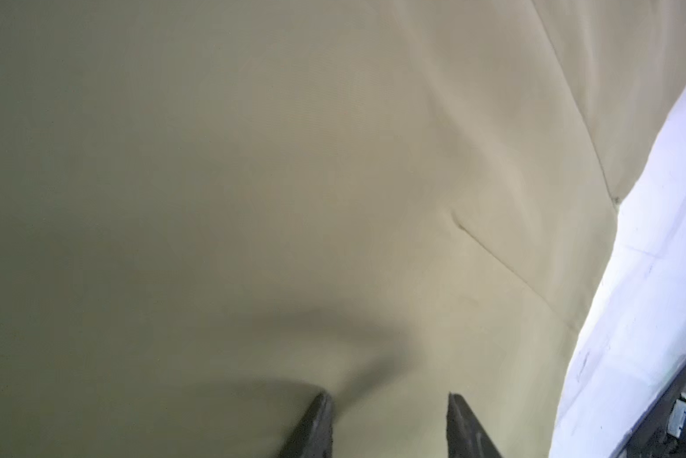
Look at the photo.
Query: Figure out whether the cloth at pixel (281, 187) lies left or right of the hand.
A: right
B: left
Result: B: left
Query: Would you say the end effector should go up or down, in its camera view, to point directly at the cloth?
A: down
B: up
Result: B: up
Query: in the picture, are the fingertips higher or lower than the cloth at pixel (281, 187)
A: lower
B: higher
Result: A: lower
